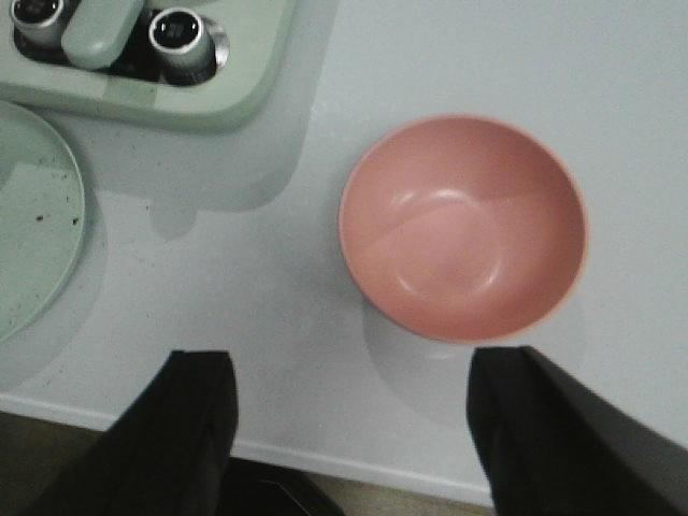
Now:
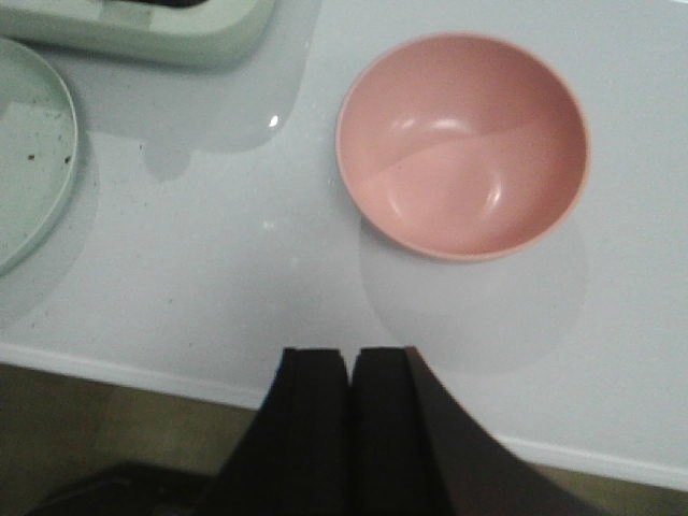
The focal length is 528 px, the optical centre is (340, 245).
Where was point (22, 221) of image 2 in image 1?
[33, 284]
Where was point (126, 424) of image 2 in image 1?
hidden
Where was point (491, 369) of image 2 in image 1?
hidden
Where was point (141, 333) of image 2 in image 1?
hidden
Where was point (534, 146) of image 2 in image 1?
[531, 219]
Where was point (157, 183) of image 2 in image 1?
[163, 244]
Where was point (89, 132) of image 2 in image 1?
[96, 193]
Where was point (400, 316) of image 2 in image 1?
[398, 382]
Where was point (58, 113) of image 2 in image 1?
[64, 173]
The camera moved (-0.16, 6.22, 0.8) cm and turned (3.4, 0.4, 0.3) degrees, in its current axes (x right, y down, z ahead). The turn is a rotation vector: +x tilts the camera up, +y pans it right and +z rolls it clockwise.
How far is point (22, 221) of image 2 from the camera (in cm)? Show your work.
In image 1: (33, 284)
Lens distortion: small
Corrected for the turn = (33, 284) rotated by (-3.4, -0.4, -0.3) degrees = (26, 318)
Parallax in y = 318 - 221 = 97 px
Pixels from centre = 318 - 245 = 73 px
Depth = (focal length · move down - pixels from centre · move ahead) / parallax = (528 · 6.22 - 73 · 0.8) / 97 = (3284.16 - 58.4) / 97 = 3225.76 / 97 = 33.3 cm
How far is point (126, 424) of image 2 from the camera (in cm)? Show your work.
In image 1: hidden, so can't triangulate
Estimated depth ≈ 95.8 cm
